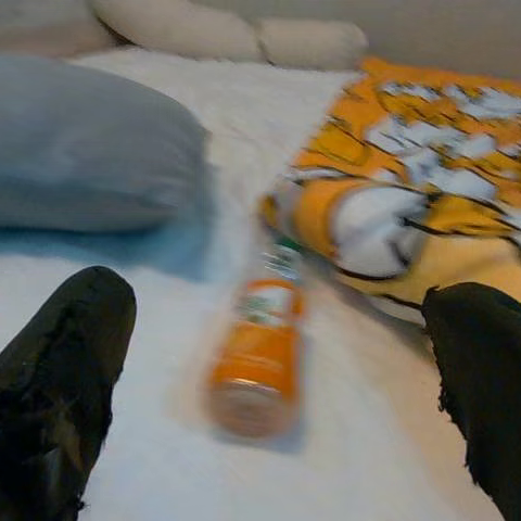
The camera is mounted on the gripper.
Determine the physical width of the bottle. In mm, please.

~51 mm

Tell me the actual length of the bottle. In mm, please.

~106 mm

